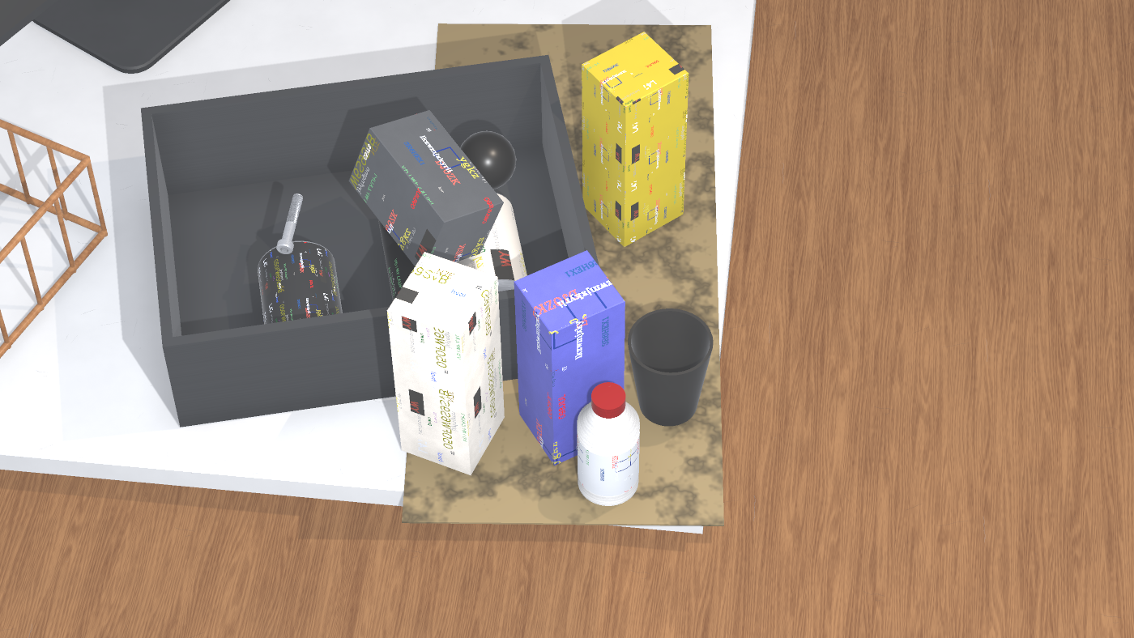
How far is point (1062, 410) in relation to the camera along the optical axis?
3.31 meters

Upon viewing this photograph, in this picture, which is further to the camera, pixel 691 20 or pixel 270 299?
pixel 691 20

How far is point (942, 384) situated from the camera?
3337 mm

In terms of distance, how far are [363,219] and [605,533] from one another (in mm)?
856

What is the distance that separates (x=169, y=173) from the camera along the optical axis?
96.96 inches

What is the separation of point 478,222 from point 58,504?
1.15 metres

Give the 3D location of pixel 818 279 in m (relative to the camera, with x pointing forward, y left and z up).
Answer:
(3.455, -0.350, 0.055)

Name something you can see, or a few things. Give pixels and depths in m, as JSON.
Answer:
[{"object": "ball", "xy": [491, 156], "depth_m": 2.354}]

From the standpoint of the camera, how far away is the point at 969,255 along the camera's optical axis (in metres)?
3.48

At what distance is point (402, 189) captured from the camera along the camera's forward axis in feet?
7.48

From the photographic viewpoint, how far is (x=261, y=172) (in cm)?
248.5

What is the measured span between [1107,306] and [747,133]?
1.918 feet

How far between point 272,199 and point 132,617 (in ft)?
2.77

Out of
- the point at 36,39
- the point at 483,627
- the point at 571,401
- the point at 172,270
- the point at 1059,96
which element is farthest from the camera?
the point at 1059,96

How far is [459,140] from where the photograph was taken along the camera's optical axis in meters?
2.50

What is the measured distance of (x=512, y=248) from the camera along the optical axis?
236.0 centimetres

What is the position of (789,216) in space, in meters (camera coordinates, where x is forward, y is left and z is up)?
(3.530, -0.316, 0.146)

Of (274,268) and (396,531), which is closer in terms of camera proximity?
(274,268)
